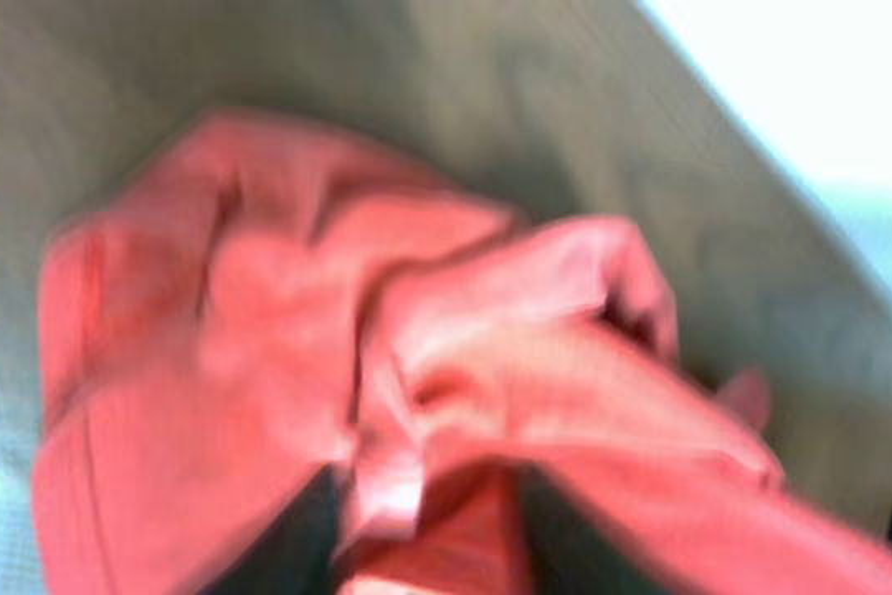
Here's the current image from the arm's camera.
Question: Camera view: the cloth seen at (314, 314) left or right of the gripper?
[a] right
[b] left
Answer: [b] left

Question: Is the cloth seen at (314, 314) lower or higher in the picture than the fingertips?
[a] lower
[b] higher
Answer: [b] higher

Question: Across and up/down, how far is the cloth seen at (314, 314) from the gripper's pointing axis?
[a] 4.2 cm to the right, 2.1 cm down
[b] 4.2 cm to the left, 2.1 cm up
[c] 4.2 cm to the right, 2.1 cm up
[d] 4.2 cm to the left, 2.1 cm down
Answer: [d] 4.2 cm to the left, 2.1 cm down

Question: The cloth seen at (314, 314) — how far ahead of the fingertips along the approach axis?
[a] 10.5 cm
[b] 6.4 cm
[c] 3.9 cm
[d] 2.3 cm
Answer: [a] 10.5 cm

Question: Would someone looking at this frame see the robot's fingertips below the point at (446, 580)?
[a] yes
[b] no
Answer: [b] no

